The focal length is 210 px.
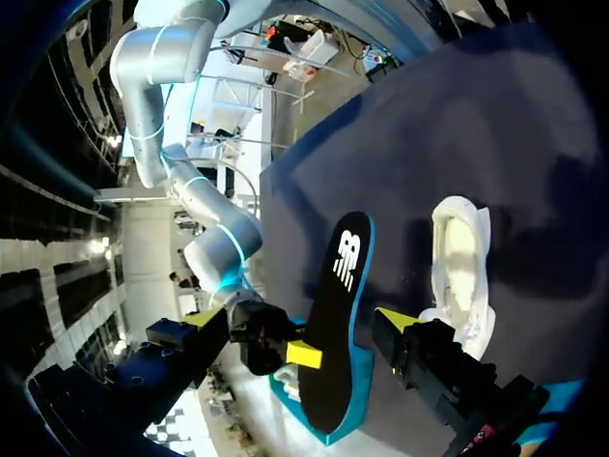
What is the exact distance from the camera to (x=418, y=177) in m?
0.33

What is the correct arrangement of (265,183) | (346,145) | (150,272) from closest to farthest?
(346,145), (265,183), (150,272)

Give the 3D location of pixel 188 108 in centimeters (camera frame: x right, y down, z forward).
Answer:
(-105.0, -110.2, 141.0)

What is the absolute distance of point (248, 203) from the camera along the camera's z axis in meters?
1.48

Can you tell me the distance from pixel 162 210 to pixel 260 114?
5.46 meters

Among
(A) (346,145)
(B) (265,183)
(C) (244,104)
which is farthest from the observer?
(C) (244,104)

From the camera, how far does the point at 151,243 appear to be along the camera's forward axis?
5.75m

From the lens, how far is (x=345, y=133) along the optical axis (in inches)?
19.45

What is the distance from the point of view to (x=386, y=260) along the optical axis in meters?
0.40

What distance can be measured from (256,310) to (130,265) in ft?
26.35

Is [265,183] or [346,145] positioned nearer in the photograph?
[346,145]

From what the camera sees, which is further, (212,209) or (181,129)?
(181,129)

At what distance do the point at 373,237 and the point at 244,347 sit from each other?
0.781 feet

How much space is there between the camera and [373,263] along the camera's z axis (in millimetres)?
428

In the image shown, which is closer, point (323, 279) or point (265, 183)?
point (323, 279)

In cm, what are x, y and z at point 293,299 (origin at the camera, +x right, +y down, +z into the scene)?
(-3.9, 26.3, 72.0)

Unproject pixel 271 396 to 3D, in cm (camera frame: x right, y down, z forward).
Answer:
(-64.0, 330.4, 298.4)

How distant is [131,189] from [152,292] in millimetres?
3761

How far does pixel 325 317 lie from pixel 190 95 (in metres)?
2.07

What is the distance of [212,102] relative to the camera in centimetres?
245.8

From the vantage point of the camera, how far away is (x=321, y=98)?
69.56 inches

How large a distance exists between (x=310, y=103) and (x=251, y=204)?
4.386ft

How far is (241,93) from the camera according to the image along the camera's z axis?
2.70 metres
